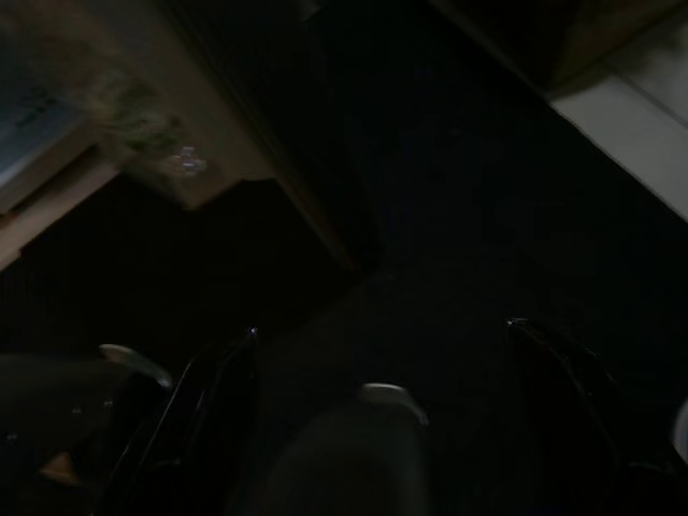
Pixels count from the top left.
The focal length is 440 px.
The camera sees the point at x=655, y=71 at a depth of 48.9 centimeters.
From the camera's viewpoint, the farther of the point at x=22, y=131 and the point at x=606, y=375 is the point at x=22, y=131.
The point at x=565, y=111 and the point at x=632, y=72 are 8.4 centimeters apart.
